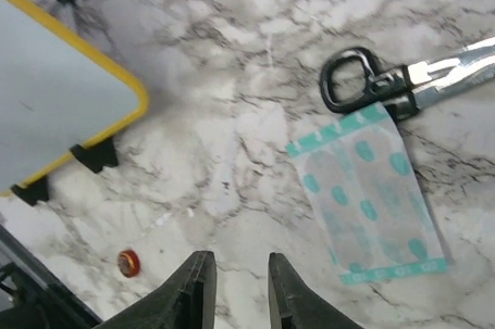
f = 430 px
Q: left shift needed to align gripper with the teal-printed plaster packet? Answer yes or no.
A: No.
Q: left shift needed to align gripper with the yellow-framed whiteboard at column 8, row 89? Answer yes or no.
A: Yes.
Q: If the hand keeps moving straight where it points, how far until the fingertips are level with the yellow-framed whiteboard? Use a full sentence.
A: The forward offset of the yellow-framed whiteboard from the gripper's fingertips along the approach axis is 18.1 centimeters.
